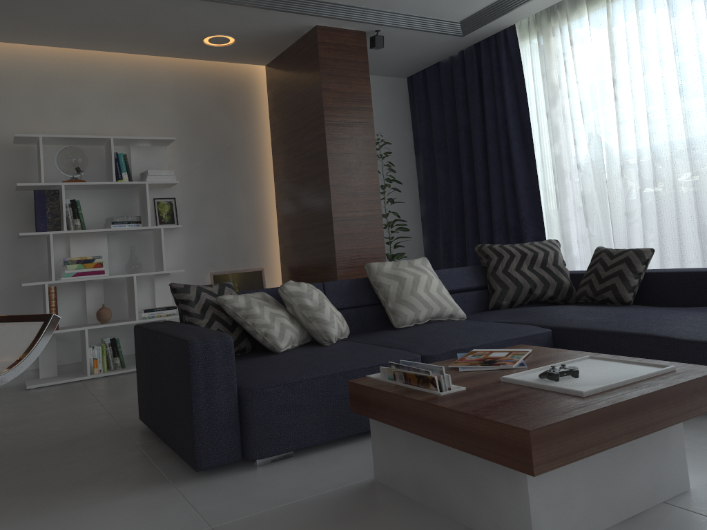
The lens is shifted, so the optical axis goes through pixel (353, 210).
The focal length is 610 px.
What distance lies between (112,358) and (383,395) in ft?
11.3

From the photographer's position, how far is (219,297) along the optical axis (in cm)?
290

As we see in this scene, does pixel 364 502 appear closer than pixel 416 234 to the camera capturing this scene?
Yes

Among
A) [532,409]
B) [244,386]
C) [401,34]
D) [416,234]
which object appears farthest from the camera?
[416,234]

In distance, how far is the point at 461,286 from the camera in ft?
13.0

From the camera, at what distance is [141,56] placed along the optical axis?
5.20 meters

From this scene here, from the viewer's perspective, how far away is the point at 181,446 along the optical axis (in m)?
2.33

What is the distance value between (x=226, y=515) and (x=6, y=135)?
3.87 meters

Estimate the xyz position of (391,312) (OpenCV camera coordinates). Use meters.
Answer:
(0.21, 0.57, 3.39)

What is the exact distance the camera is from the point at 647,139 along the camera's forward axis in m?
4.28

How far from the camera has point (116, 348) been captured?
4662 millimetres

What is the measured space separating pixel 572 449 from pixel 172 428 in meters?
1.64

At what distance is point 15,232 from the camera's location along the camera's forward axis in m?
4.59

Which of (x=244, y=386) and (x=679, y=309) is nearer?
(x=244, y=386)

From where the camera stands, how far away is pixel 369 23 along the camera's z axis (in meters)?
4.81

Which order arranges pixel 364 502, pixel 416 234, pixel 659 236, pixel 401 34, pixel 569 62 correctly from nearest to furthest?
pixel 364 502
pixel 659 236
pixel 569 62
pixel 401 34
pixel 416 234

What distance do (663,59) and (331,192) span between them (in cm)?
249

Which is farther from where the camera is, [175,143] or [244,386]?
[175,143]

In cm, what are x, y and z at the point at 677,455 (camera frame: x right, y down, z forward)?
(93, 70, 174)

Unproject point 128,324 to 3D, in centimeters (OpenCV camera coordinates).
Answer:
(-171, 86, 463)

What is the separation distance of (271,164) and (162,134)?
1019mm

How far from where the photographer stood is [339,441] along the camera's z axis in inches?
98.1

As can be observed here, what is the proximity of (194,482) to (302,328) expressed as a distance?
101 cm
